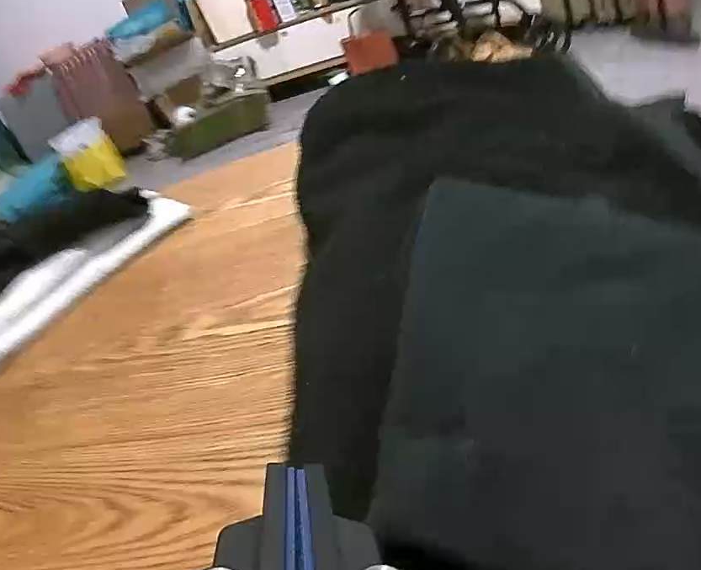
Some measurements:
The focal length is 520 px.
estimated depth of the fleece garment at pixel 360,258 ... 326 mm
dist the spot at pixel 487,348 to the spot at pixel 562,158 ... 245 mm
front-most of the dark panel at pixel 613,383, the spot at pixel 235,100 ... The dark panel at pixel 613,383
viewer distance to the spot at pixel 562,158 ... 360 mm
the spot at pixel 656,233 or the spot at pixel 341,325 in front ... The spot at pixel 656,233
